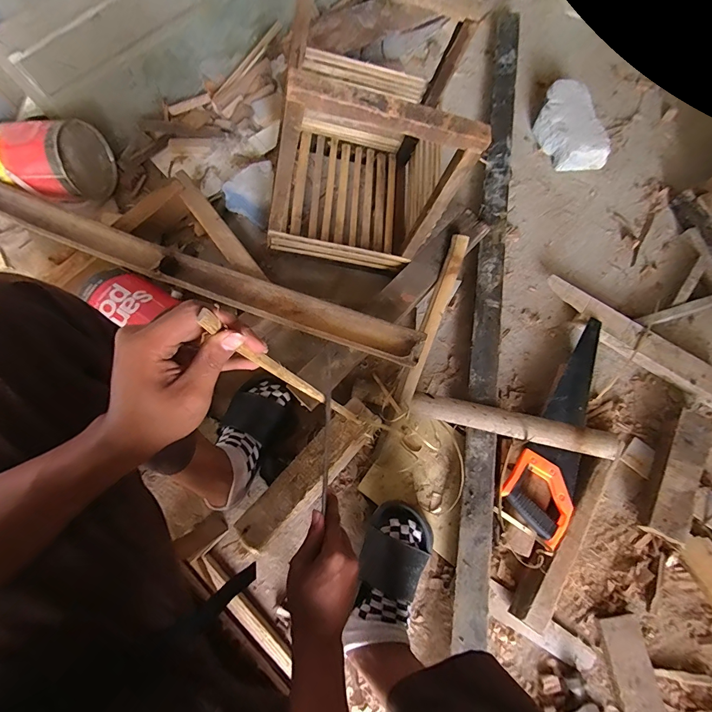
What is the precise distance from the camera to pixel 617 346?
2.495ft

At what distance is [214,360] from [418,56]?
1.106 meters

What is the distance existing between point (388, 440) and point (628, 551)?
1.580ft

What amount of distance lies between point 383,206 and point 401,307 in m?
0.260

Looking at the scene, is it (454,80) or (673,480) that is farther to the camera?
(454,80)

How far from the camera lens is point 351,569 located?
1.428 ft

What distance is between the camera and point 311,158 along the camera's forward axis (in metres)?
0.825

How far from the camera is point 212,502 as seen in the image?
641mm

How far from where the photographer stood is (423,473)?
71.0 centimetres

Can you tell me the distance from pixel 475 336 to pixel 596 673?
0.620 meters

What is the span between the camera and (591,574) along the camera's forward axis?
682 millimetres

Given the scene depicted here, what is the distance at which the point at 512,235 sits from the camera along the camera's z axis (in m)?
0.855

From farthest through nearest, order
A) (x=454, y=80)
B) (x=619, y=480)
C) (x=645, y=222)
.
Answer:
(x=454, y=80) → (x=645, y=222) → (x=619, y=480)

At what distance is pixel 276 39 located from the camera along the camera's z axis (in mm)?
940

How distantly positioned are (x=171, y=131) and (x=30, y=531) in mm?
939

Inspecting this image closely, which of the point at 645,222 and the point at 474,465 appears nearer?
the point at 474,465

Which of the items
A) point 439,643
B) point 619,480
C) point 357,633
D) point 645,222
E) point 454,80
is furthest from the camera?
point 454,80

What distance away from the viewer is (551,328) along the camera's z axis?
0.797m

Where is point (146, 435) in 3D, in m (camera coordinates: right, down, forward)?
(-0.151, 0.057, 0.269)

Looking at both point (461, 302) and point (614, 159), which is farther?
point (614, 159)

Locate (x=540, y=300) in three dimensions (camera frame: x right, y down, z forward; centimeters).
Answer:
(40.1, -12.2, 81.5)

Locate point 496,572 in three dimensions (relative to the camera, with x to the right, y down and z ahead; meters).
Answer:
(0.257, 0.393, 0.681)

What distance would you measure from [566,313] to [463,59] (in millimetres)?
733
